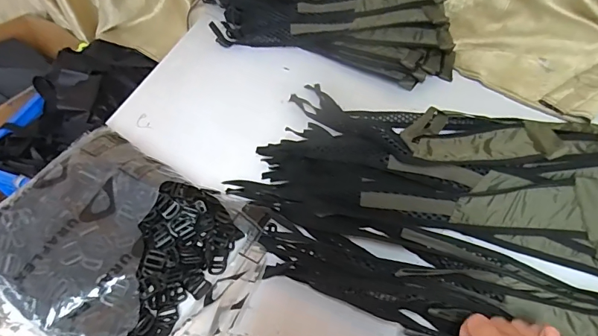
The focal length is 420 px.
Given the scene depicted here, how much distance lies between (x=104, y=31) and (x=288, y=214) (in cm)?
87.3

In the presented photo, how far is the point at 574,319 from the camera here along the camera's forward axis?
1.508 feet

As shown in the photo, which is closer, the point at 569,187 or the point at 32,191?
the point at 569,187

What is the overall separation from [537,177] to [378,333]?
284 millimetres

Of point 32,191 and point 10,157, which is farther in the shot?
point 10,157

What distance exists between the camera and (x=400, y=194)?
56.1cm

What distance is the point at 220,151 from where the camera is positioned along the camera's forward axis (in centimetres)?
69.5

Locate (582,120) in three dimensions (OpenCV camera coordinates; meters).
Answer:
(0.460, -0.078, 0.671)

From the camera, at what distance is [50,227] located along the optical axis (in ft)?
1.79

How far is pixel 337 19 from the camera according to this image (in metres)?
0.84

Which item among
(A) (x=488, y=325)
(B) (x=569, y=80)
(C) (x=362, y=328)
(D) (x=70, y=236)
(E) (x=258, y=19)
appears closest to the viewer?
(A) (x=488, y=325)

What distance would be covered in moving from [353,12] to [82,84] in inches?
27.15

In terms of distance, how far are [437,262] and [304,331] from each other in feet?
0.62

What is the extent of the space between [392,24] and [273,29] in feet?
0.78

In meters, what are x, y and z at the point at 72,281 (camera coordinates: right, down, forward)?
(-0.282, 0.142, 0.522)

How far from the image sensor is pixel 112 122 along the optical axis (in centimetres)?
74.6

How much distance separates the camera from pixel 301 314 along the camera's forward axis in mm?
508

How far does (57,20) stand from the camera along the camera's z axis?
1216 mm

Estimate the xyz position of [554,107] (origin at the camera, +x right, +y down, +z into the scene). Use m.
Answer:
(0.432, -0.102, 0.698)

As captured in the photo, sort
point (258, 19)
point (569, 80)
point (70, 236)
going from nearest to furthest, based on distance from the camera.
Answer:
1. point (70, 236)
2. point (569, 80)
3. point (258, 19)

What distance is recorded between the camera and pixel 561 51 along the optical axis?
30.86 inches

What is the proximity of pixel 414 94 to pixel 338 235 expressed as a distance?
0.32m
